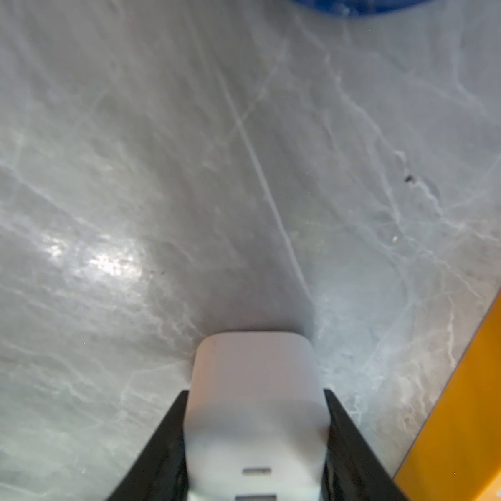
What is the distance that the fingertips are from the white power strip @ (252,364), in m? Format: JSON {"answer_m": 0.022}
